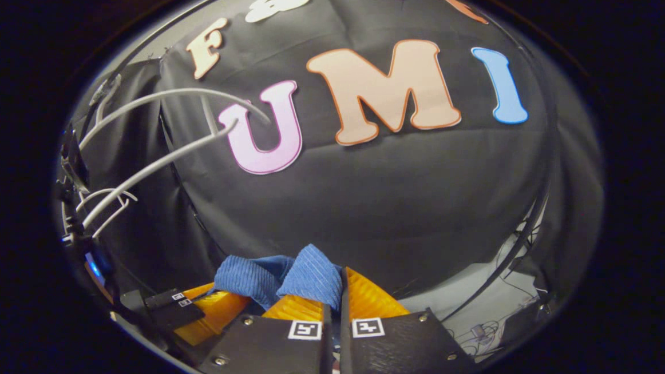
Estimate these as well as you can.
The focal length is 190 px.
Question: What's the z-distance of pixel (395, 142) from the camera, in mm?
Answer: roughly 436 mm

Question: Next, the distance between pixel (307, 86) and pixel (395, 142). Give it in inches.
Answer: roughly 11.2 in

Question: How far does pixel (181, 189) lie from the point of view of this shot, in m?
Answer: roughly 0.598 m

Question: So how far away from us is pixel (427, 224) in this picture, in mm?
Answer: roughly 516 mm

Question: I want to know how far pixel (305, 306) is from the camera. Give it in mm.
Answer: roughly 80 mm

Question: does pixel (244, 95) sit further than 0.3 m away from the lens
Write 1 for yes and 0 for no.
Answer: 1

